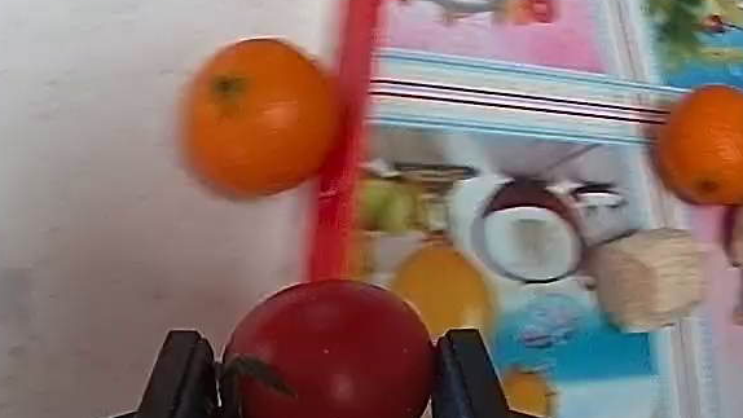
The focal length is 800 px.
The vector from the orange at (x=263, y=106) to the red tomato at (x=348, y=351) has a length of 7.4 centimetres.
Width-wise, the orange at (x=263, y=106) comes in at 3.5 centimetres.
